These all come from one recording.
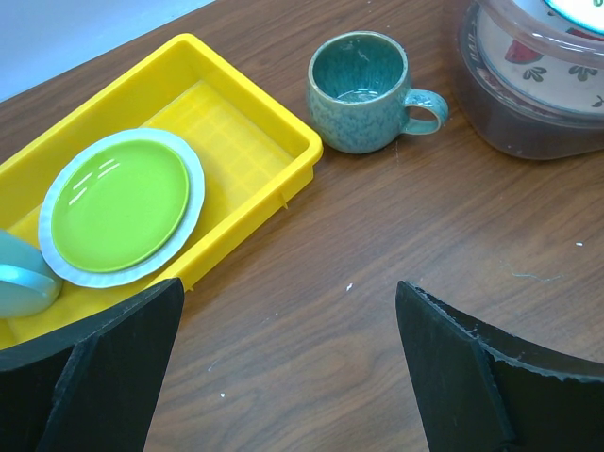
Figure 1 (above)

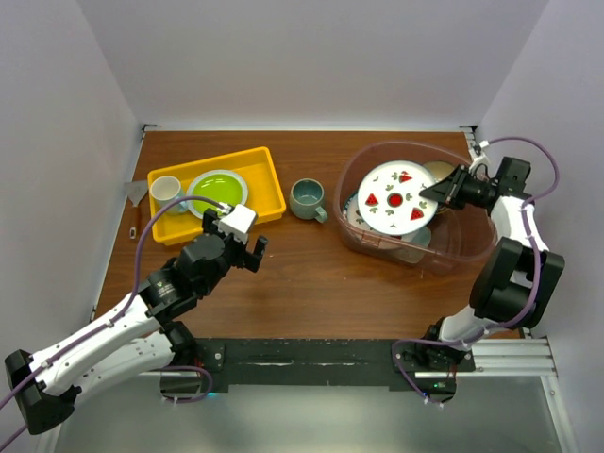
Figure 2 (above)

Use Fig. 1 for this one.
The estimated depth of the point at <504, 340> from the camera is 3.4 inches.
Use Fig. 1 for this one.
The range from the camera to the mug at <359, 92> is 16.5 inches.
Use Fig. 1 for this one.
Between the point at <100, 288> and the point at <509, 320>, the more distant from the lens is the point at <100, 288>.
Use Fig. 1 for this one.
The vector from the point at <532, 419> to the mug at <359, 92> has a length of 16.0 inches.
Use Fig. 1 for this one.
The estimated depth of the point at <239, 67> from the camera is 18.8 inches.
